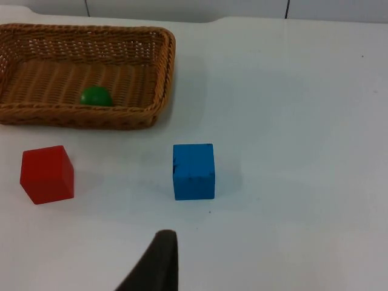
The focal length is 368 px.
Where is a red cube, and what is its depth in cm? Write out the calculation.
Pixel: (48, 173)
Opposite edges: (42, 148), (51, 202)
Span in the image = √((51 − 42)² + (202 − 148)²) = 55 px
Real span ≈ 6.7 cm
Depth = focal length × real span / span in the image = 368 × 6.7 / 55 = 44.8 cm
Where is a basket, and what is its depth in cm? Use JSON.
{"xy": [162, 79], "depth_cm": 51.4}
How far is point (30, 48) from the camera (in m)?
0.615
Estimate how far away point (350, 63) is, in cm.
62.9
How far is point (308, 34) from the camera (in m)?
0.688
